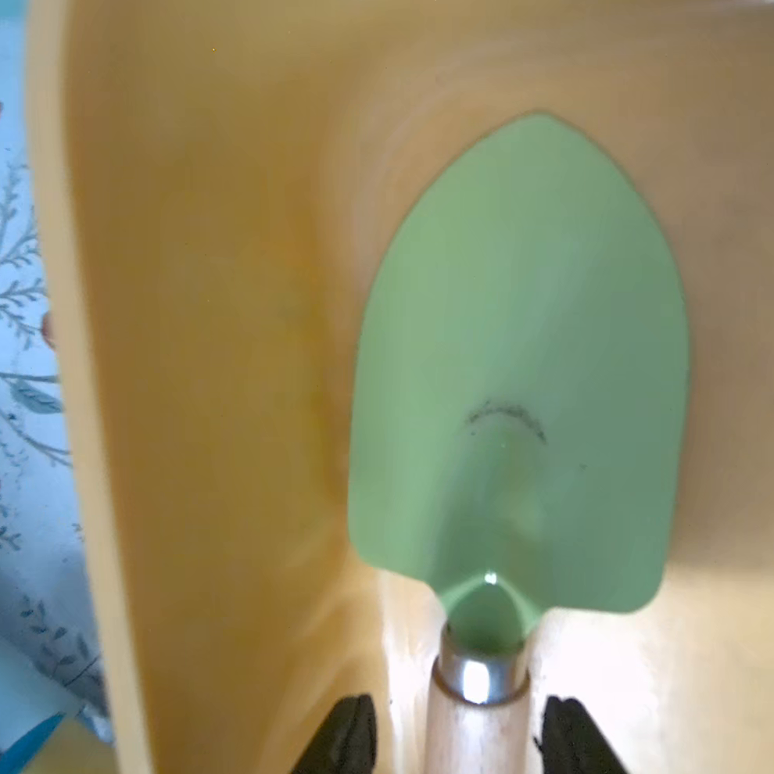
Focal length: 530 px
I'm about to grab the green blade. How wide is it? That'd be about 6.9 centimeters.
What's the camera's distance to the green blade? 10.7 centimeters or so.
